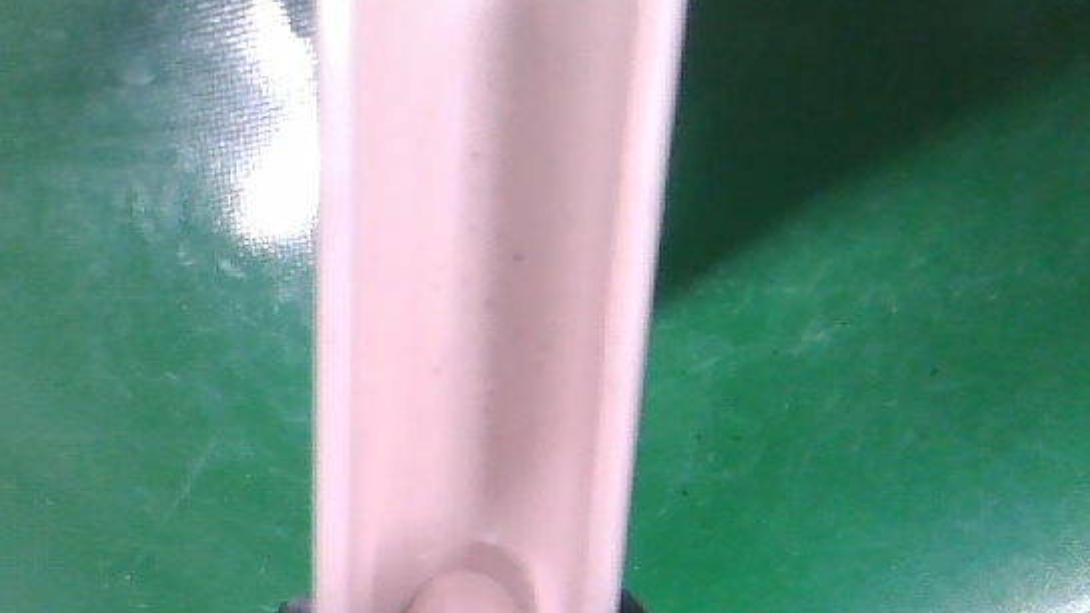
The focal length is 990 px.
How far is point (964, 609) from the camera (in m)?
0.211
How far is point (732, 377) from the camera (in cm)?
18.4
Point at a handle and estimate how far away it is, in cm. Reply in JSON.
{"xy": [481, 379], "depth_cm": 11.2}
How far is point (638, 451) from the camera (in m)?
0.195
